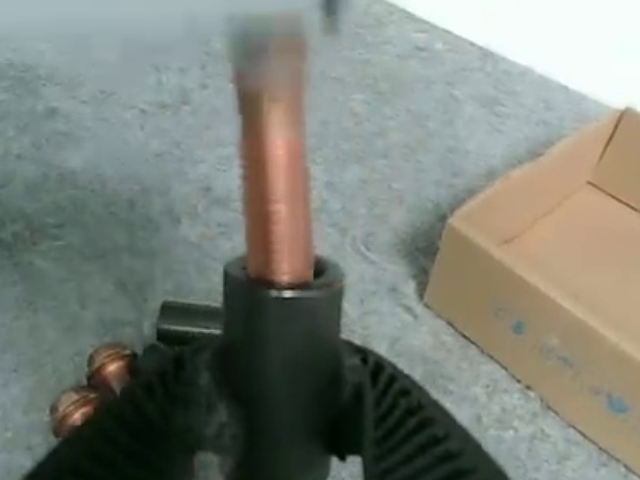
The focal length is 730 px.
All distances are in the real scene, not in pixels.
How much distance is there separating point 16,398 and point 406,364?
0.494 feet

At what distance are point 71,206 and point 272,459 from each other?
0.267 metres

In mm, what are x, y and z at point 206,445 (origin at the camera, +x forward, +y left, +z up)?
(103, 16, -29)

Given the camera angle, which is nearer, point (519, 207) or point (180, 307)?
point (180, 307)

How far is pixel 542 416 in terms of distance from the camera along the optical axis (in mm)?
292

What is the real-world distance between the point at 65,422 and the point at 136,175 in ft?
0.488

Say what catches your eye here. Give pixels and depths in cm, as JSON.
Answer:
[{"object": "black sleeve", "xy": [280, 372], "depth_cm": 10.5}]

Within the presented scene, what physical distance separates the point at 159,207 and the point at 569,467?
0.213 m

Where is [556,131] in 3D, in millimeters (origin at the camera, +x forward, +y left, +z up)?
(446, -145, 66)

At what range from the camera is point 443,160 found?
0.411 metres

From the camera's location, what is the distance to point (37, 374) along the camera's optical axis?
0.279 meters

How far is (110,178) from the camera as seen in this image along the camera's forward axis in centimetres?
36.5

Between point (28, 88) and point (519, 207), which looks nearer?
point (519, 207)

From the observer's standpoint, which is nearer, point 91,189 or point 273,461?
point 273,461

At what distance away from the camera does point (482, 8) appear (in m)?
0.512

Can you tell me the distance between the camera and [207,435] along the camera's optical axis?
4.05 inches

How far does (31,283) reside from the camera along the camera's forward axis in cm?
31.1

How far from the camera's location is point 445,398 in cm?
29.2
